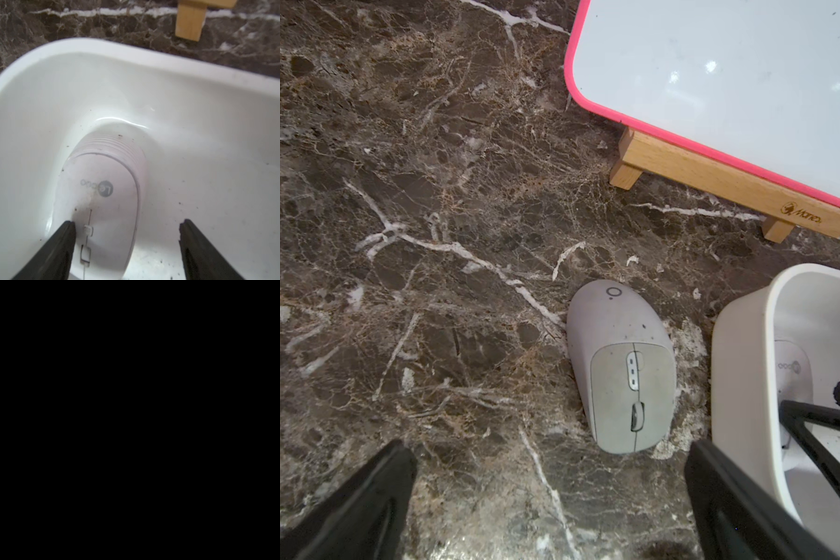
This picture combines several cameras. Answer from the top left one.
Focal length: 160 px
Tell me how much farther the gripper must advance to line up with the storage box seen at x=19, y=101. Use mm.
17 mm
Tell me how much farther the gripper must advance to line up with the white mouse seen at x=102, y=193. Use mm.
8 mm
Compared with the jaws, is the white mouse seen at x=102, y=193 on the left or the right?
left
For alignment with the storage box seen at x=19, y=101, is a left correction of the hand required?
yes
